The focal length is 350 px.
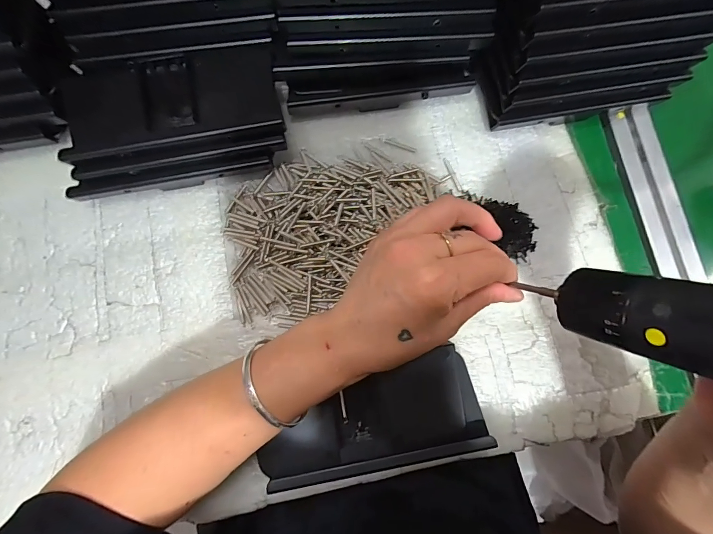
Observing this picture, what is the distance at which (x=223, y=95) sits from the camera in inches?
11.38

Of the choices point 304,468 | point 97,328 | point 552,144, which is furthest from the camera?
point 552,144

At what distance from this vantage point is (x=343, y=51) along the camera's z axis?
293mm

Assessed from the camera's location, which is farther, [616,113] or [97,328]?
[616,113]

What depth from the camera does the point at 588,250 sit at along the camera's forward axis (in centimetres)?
31.2

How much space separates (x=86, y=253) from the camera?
1.004 ft

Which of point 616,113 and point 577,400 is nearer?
point 577,400

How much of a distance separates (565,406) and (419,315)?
19.4 centimetres

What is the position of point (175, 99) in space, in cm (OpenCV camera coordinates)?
(-14.4, -13.3, 28.0)

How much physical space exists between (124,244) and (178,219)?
49mm

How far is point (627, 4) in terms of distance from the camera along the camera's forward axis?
0.813 feet

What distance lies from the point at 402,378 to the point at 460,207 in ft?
0.46

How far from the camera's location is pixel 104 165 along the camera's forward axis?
0.917 ft

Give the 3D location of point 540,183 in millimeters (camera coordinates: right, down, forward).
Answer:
(168, -77, 323)

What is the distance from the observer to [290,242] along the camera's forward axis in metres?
0.30

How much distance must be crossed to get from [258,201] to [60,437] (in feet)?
0.79

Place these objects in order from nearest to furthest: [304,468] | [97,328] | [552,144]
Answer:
[304,468] → [97,328] → [552,144]

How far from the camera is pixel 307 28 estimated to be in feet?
0.91

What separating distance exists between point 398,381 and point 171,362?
7.38 inches

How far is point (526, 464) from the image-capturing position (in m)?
0.75

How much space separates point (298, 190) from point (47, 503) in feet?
0.82

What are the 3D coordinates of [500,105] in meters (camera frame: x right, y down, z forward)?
(0.127, -0.142, 0.311)

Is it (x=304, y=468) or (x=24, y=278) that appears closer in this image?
(x=304, y=468)
